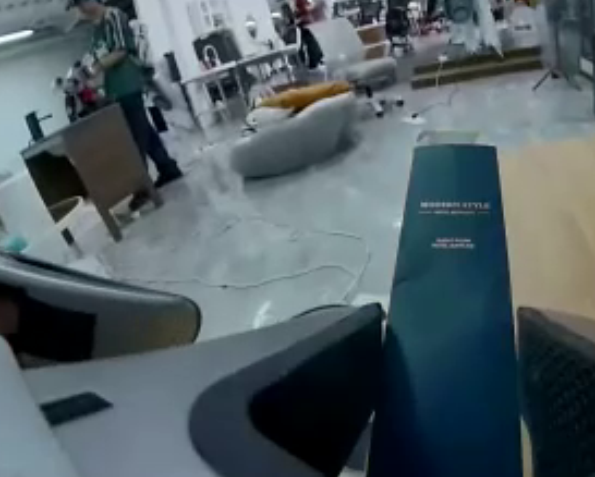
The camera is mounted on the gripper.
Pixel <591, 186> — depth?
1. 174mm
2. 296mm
2
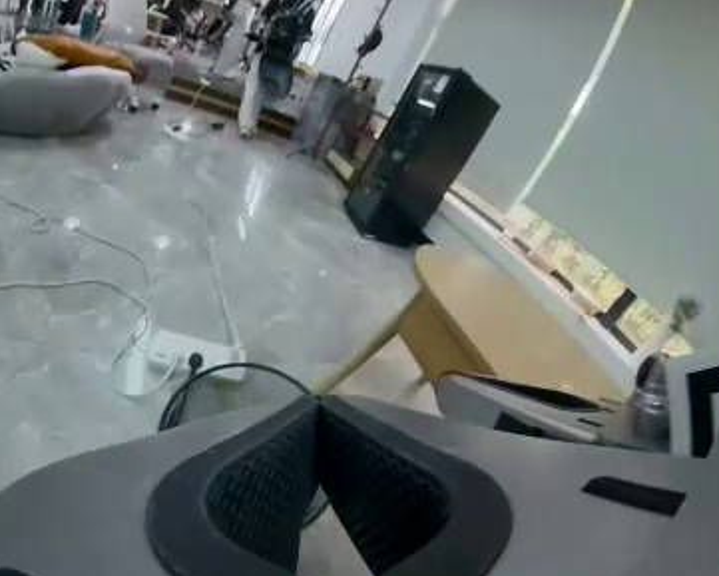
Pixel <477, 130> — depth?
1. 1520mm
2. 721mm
1
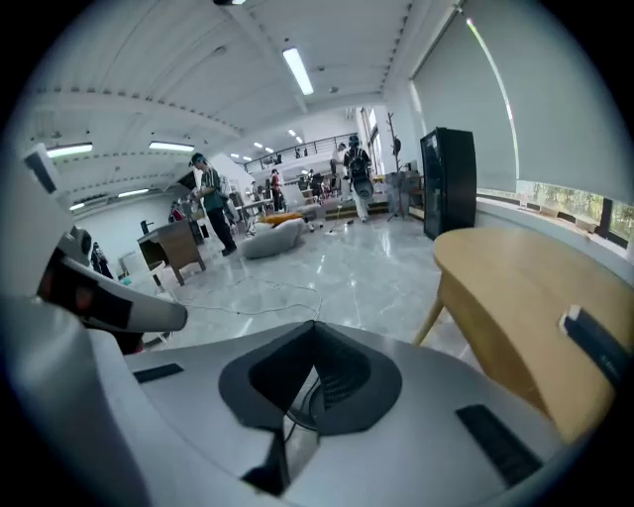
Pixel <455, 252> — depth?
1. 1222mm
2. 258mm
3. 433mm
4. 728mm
2
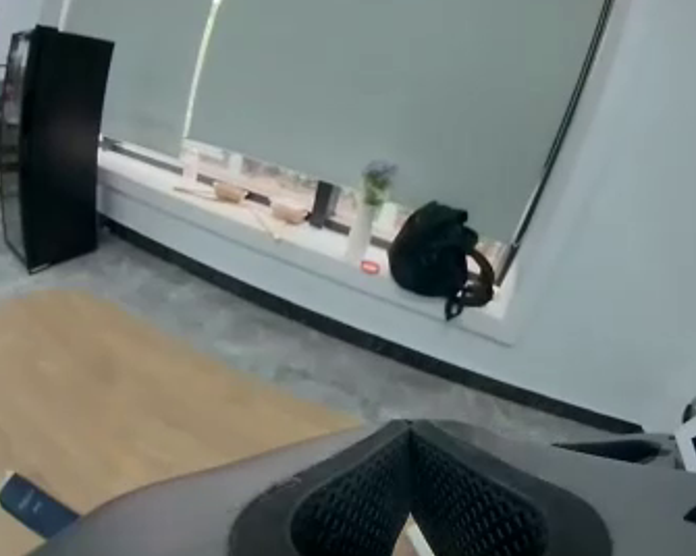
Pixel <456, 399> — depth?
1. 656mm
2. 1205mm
2
